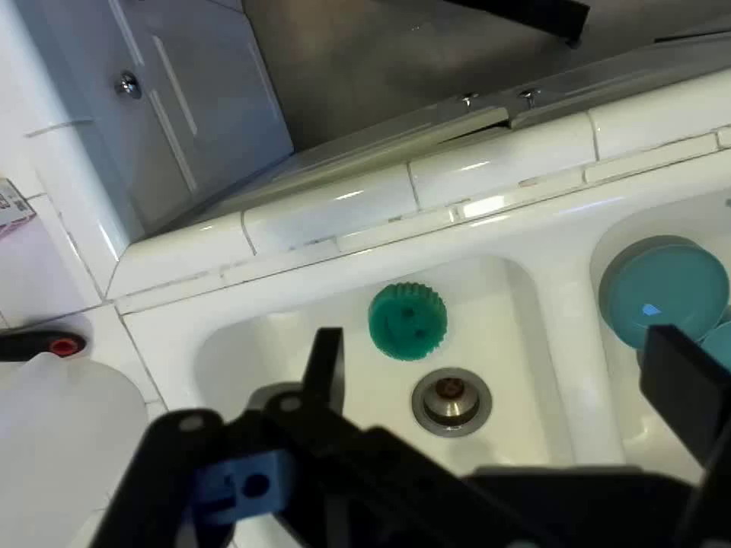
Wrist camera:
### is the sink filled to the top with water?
no, it isn't

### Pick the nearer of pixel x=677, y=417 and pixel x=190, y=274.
Pixel x=677, y=417.

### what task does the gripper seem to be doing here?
looks like cleaning up or washing dishes at a sink

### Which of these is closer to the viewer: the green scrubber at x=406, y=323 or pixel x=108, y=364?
Pixel x=108, y=364.

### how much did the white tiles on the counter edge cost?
i can't tell the price of the tiles from a photo.

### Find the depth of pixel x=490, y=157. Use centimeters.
Roughly 46.7cm.

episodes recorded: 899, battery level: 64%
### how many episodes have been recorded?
899 episodes

